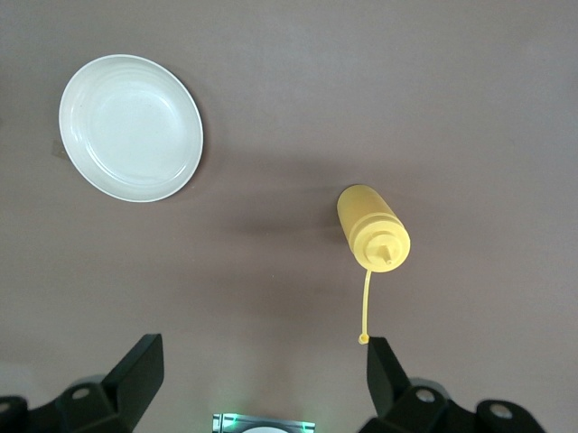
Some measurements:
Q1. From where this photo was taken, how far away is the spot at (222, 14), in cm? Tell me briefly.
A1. It's 45.3 centimetres away.

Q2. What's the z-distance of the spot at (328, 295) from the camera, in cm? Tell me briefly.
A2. That's 58.2 centimetres.

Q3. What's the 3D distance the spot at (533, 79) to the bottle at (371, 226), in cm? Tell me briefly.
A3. They're about 32.5 centimetres apart.

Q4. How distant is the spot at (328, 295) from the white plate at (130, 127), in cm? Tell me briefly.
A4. About 39.9 centimetres.

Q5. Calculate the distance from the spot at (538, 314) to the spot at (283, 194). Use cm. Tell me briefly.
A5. approx 48.1 centimetres

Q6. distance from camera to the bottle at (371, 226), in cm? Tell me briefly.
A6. Looks like 38.3 centimetres.

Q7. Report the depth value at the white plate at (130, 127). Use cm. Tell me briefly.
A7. Looks like 49.6 centimetres.

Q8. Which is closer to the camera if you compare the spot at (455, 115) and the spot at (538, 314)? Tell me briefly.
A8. The spot at (455, 115) is the nearer one.

